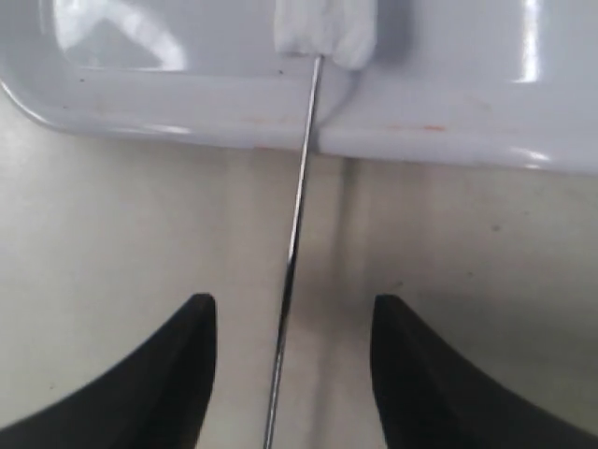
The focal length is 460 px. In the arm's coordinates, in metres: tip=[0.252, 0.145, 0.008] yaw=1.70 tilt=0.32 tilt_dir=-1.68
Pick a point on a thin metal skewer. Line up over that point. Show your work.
Thin metal skewer: at (290, 276)
Where the gripper would land: (322, 283)
Error right in the image: about -0.010 m
Error up in the image: about 0.000 m
Image right, in the arm's axes = (cos(yaw), sin(yaw)) = (cos(1.70), sin(1.70)) = (-0.129, 0.992)
Image up, in the arm's axes = (-sin(yaw), cos(yaw)) = (-0.992, -0.129)
Move = error right * image right + error up * image up = -0.010 * (-0.129, 0.992) + 0.000 * (-0.992, -0.129) = (0.001, -0.010) m
Target = tip + move = (0.252, 0.145) + (0.001, -0.010) = (0.253, 0.135) m
Distance to move = sqrt(0.001^2 + (-0.010)^2) = 0.010 m
Lined up already (within 0.02 m)? 0.010 < 0.02, so yes
